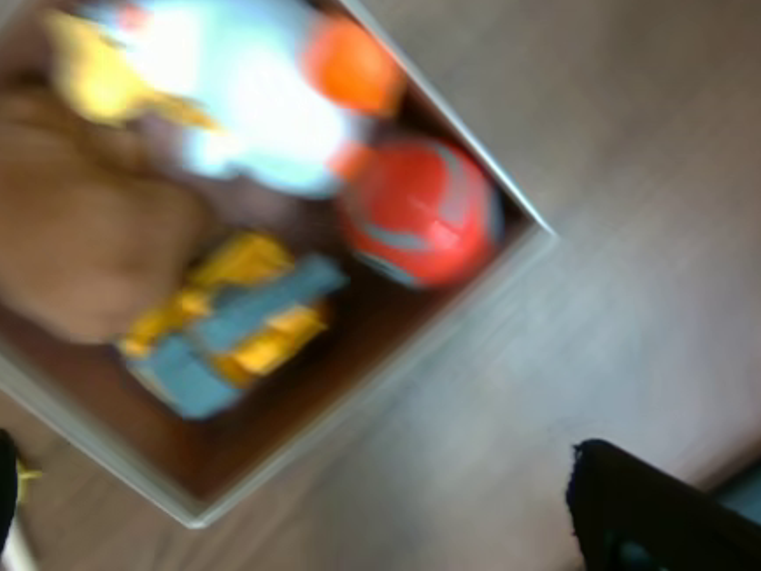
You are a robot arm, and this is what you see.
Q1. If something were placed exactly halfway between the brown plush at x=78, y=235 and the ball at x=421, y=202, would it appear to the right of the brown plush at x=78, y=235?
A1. yes

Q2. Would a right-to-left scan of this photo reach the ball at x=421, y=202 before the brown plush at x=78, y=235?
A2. yes

